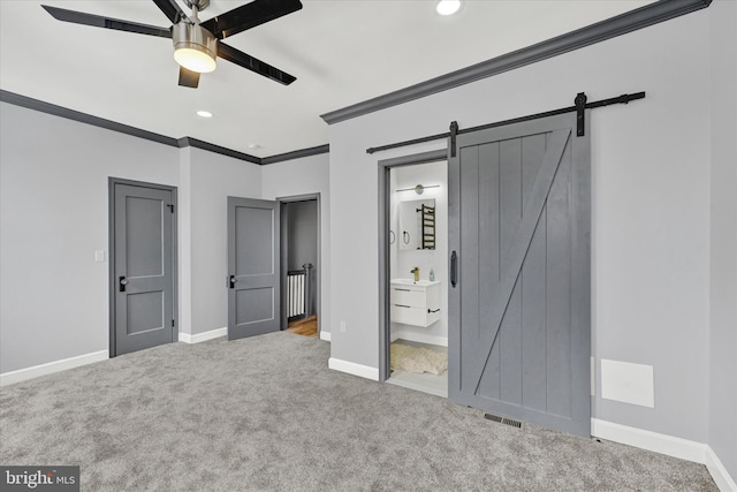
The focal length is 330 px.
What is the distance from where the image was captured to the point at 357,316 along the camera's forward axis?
332 centimetres

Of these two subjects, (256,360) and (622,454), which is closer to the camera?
(622,454)

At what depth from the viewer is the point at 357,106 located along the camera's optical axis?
322 centimetres

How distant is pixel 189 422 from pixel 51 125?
10.8ft

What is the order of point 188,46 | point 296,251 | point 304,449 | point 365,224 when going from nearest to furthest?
point 188,46, point 304,449, point 365,224, point 296,251

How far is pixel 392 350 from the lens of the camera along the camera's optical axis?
3969 mm

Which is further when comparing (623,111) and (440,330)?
(440,330)

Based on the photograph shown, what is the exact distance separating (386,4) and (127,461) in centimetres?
313

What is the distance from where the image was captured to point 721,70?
5.74ft

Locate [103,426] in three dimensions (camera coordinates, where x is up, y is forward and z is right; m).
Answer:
(-1.29, 2.32, -1.89)

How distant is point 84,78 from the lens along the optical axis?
9.09 feet

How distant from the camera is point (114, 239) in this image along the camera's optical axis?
12.4 ft

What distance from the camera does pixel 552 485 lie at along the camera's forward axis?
1.75m

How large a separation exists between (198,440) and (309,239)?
4.18 meters

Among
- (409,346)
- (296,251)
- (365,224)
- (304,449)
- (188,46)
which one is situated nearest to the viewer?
(188,46)

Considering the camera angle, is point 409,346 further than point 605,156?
Yes

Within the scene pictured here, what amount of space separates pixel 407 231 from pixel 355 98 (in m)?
1.91

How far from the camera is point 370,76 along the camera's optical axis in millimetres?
2711

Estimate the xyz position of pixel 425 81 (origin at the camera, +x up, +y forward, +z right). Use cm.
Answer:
(140, 278, 49)

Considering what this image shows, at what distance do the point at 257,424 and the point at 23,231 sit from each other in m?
2.99

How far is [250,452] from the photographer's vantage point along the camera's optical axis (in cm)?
203

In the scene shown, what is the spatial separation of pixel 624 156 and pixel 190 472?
10.6 ft

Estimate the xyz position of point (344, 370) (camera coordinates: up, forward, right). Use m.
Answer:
(-1.28, 3.36, -0.24)
